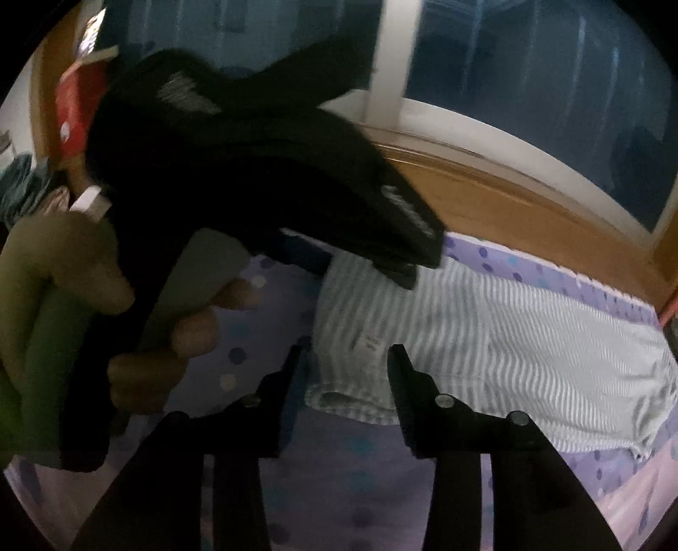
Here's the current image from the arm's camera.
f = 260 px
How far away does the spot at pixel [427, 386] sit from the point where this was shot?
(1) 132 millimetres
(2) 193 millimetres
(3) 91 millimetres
(3) 91 millimetres
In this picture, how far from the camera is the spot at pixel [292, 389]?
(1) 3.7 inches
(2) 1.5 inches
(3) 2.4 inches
(1) 3.7 inches
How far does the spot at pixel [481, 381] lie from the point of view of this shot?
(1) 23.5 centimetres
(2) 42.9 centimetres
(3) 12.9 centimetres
(3) 12.9 centimetres
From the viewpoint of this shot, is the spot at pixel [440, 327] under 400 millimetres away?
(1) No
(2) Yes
(2) Yes
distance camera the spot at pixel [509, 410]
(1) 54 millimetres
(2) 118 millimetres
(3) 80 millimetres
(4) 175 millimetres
(2) 118 millimetres
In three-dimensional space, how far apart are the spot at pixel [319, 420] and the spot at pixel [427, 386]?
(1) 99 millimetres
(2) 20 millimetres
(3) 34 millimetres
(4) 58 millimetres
(4) 58 millimetres
